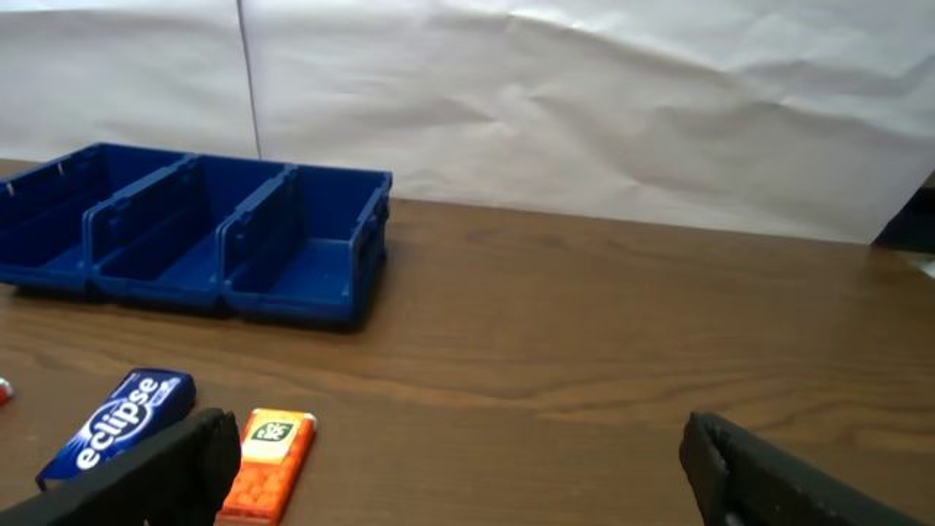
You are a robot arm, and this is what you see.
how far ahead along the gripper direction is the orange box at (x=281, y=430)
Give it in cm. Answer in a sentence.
The gripper's remaining advance to be level with the orange box at (x=281, y=430) is 12.1 cm.
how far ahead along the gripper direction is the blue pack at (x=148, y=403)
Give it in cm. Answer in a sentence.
The gripper's remaining advance to be level with the blue pack at (x=148, y=403) is 12.5 cm.
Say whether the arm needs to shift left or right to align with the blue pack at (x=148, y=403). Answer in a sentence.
To bring the tool in line with the blue pack at (x=148, y=403), nudge it left.
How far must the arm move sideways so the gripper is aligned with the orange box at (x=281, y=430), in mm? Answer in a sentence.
To line the gripper up with the orange box at (x=281, y=430), it needs to move 108 mm left.
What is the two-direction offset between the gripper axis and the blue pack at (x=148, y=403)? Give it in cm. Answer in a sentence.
Aligning the claw with the blue pack at (x=148, y=403) in the end effector's frame takes 18.4 cm left and 12.3 cm down.
